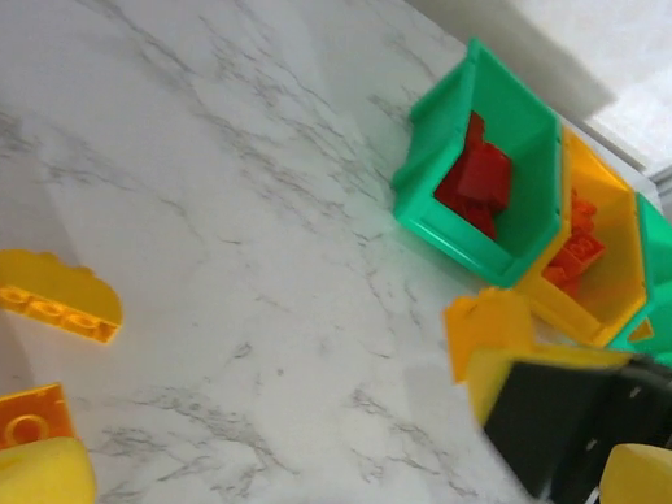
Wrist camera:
Prompt: The curved orange lego at (47, 295) within 8 cm of the fingers' ends?
(a) No (b) Yes
Response: (a)

Prompt: How far should you strafe to line up with the small square orange lego at (20, 418)?
(a) 12.7 cm left (b) 12.7 cm right
Response: (a)

